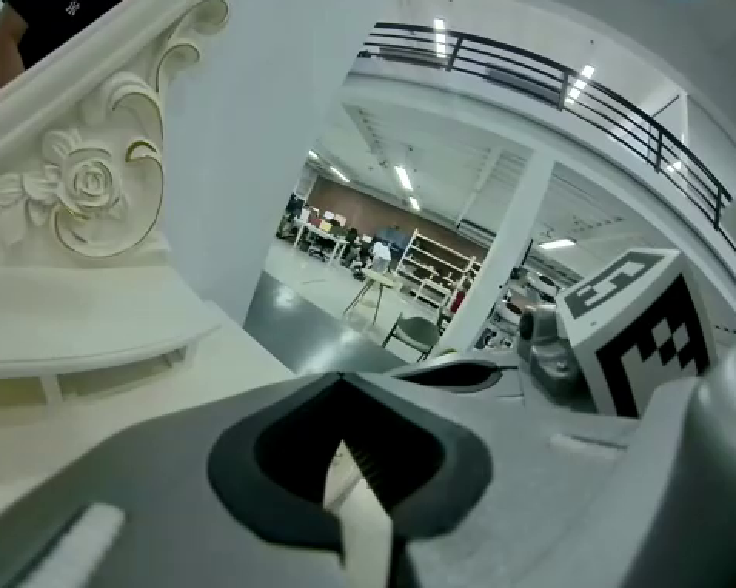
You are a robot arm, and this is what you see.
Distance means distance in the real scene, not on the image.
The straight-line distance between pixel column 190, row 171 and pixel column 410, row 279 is 4.58 m.
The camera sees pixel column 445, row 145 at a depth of 2.65 m.
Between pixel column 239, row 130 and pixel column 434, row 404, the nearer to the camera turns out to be pixel column 434, row 404.
